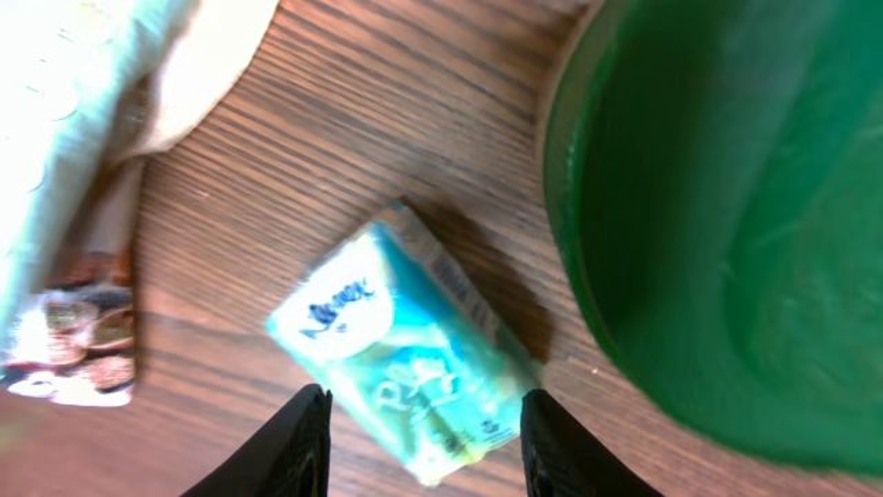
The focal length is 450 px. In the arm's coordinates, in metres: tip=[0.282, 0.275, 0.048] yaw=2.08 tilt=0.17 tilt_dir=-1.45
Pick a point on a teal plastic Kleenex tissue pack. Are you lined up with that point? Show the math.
Teal plastic Kleenex tissue pack: at (388, 294)
Spot straight below the gripper: (450, 356)
Error right in the picture: about -0.015 m
Error up in the picture: about 0.016 m
Picture right, in the arm's axes = (cos(yaw), sin(yaw)) = (cos(2.08), sin(2.08)) = (-0.487, 0.873)
Picture up, in the arm's axes = (-sin(yaw), cos(yaw)) = (-0.873, -0.487)
Move = error right * picture right + error up * picture up = -0.015 * (-0.487, 0.873) + 0.016 * (-0.873, -0.487) = (-0.007, -0.021) m
Goal = tip + move = (0.282, 0.275) + (-0.007, -0.021) = (0.275, 0.254) m
Distance to move = sqrt((-0.007)^2 + (-0.021)^2) = 0.022 m
Lined up (within 0.02 m)? 0.022 >= 0.02, so no
